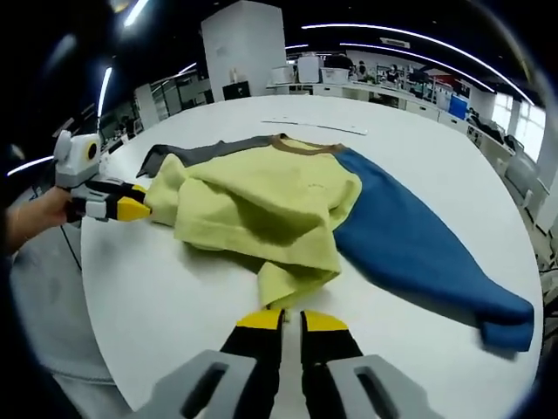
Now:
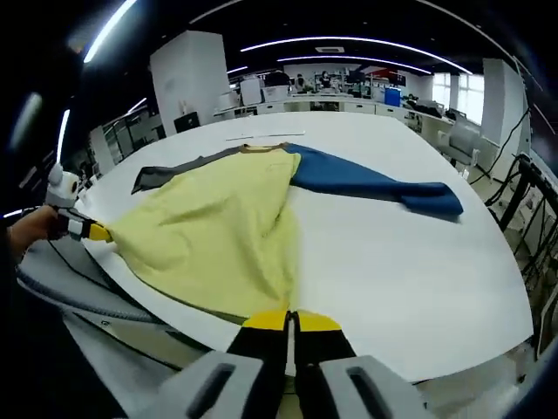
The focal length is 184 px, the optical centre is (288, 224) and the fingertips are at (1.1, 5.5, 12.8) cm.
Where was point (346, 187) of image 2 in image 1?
[418, 284]
